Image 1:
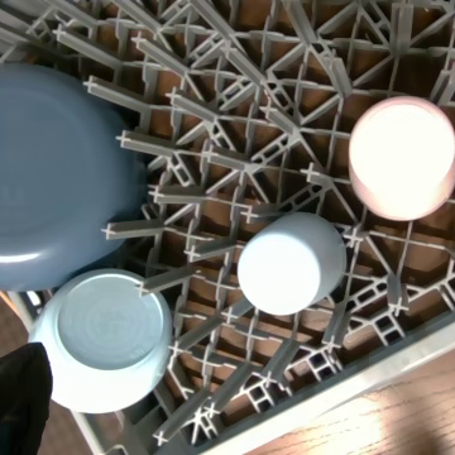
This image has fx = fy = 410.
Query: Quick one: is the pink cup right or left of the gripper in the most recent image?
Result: right
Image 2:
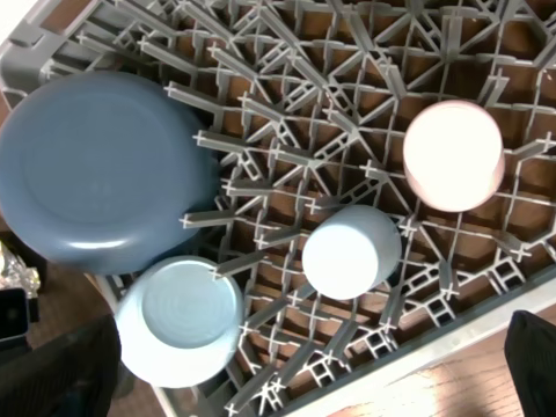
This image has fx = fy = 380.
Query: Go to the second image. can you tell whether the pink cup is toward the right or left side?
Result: right
